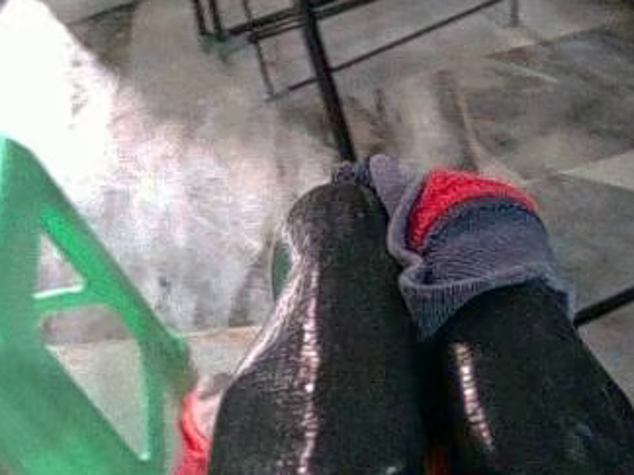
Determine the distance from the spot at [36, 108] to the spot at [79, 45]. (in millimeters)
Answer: 159 millimeters
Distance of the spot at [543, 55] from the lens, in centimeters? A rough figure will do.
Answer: 117 centimeters
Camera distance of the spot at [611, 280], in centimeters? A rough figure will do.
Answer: 91 centimeters
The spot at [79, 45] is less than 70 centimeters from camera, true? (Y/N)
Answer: N
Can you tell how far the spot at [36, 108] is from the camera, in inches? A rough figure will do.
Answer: 50 inches
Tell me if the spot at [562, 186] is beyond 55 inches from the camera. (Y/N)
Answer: N
